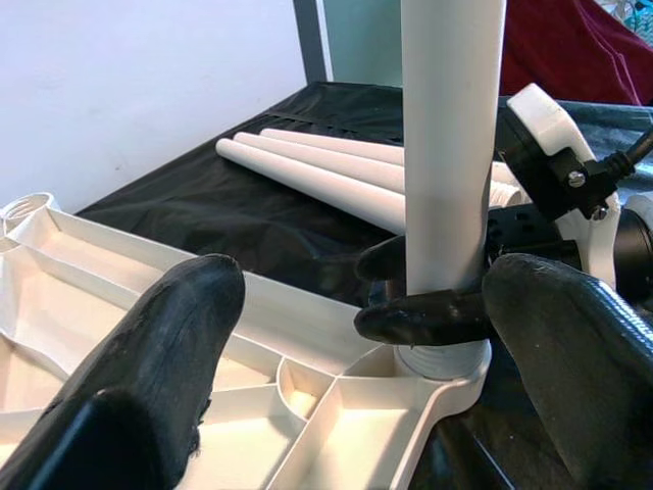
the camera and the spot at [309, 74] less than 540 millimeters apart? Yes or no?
no
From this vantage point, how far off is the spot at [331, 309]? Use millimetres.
267 millimeters
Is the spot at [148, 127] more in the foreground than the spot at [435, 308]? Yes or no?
no
